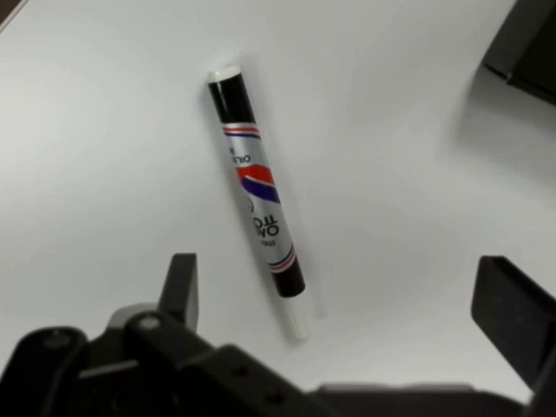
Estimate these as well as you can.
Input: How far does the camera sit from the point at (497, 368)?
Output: 30.1 centimeters
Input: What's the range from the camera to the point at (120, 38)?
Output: 23.0 centimeters
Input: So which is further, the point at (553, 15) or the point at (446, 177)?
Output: The point at (446, 177)
